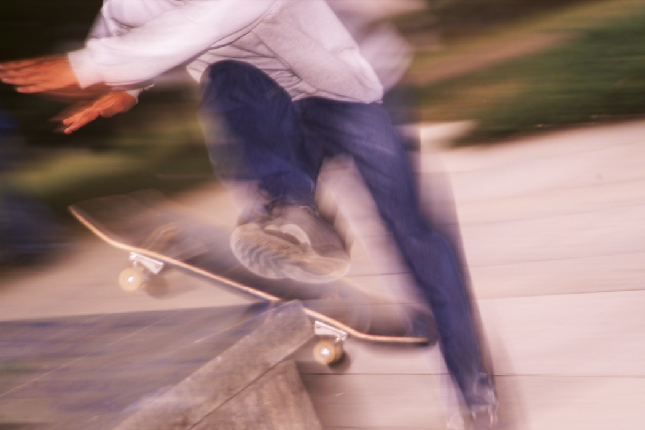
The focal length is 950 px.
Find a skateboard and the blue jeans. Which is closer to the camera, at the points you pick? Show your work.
Skateboard: pixel (216, 262), depth ≈ 209.3 cm
Blue jeans: pixel (379, 161), depth ≈ 180.0 cm
Compare the depths: 180.0 < 209.3
Closer to the camera: blue jeans
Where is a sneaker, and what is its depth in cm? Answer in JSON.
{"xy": [291, 246], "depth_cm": 179.0}
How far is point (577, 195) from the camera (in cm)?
268.0
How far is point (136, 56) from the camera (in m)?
1.624
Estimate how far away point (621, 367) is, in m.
1.901
